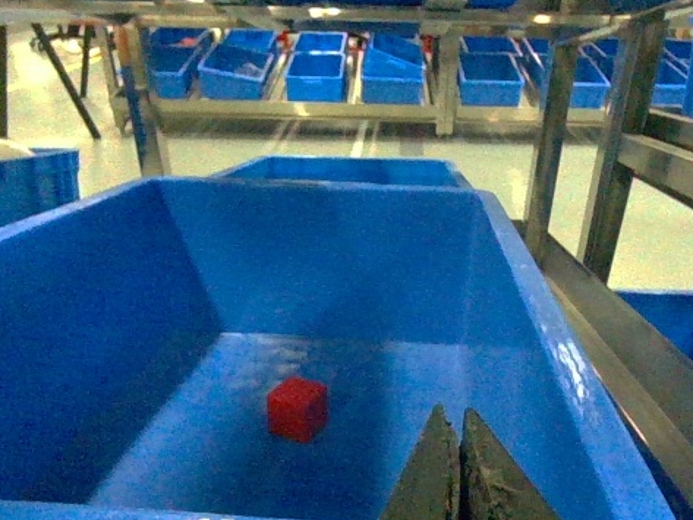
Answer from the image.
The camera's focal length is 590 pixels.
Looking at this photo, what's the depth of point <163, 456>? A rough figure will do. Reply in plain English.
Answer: About 45 centimetres from the camera.
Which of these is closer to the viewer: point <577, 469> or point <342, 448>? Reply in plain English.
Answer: Closer: point <577, 469>
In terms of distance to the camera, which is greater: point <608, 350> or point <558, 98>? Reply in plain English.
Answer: I think point <558, 98>.
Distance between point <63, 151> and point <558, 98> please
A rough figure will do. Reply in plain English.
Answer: Approximately 81 centimetres.
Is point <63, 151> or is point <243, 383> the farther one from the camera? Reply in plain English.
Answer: It would be point <63, 151>.
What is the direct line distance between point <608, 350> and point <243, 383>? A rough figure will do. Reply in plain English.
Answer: About 42 centimetres apart.
